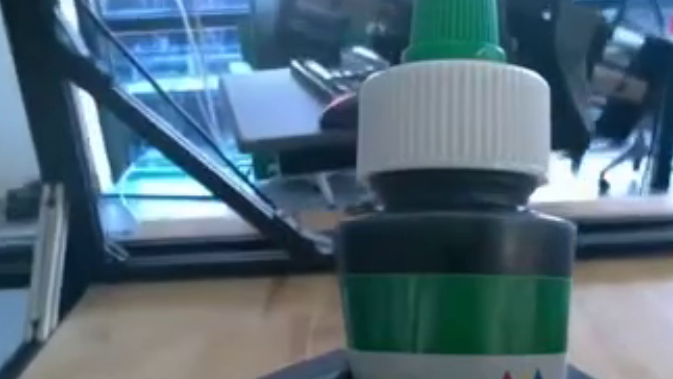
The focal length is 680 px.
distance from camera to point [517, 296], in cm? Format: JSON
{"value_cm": 8.2}
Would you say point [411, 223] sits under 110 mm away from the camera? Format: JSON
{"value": true}
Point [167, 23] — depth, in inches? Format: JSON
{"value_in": 138.9}
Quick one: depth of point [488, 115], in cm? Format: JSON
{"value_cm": 8.8}
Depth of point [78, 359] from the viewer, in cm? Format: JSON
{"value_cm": 56.2}
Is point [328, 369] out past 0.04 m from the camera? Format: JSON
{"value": true}
